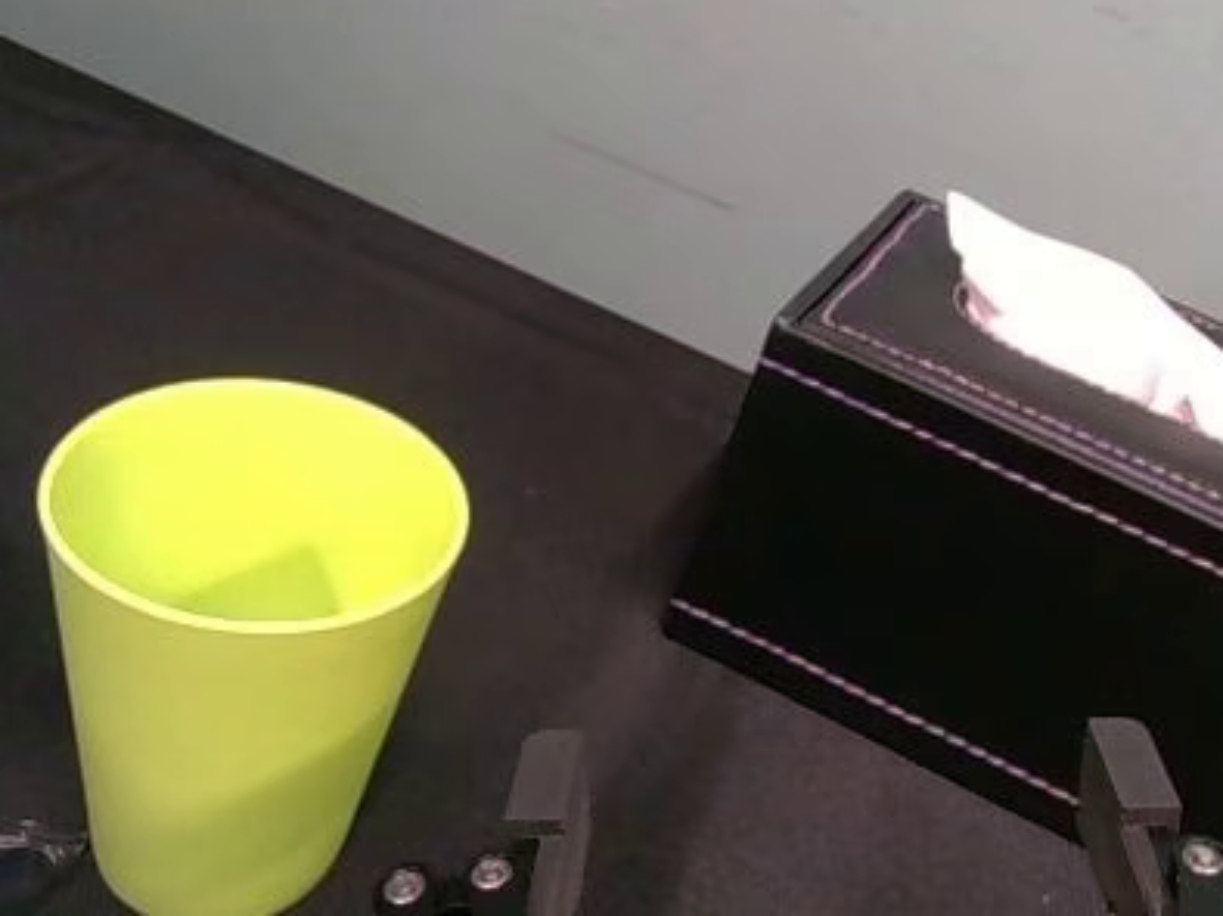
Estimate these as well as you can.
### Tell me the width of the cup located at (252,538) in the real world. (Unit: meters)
0.055 meters, roughly.

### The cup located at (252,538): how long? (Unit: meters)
0.093 meters end to end.

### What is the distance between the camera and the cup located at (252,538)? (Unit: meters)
The cup located at (252,538) sits about 0.227 meters away.

